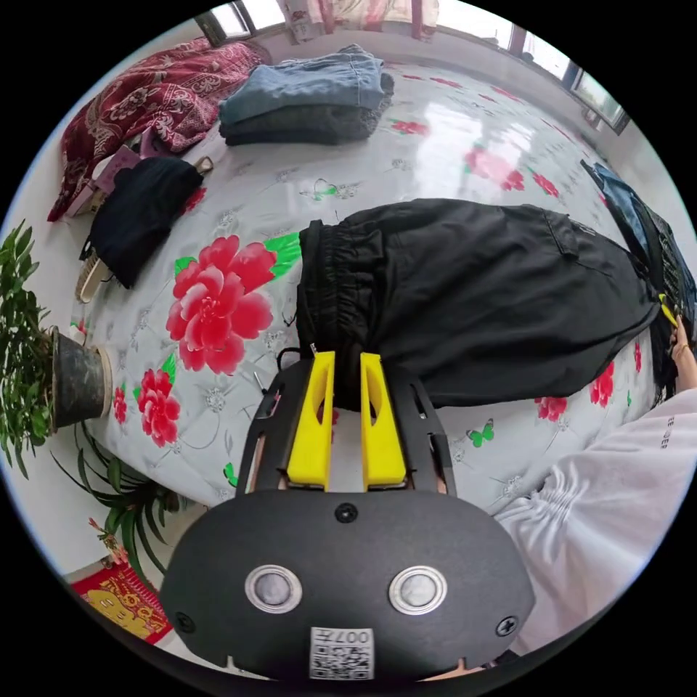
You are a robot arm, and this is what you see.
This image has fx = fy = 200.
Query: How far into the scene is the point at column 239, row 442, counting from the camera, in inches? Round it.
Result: 9 in
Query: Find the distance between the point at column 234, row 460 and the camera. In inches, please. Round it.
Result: 9 in
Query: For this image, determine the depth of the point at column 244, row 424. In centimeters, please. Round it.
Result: 23 cm
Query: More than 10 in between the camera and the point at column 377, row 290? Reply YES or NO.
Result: NO
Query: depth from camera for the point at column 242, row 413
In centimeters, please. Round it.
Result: 23 cm
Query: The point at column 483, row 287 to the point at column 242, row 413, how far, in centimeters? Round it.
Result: 33 cm
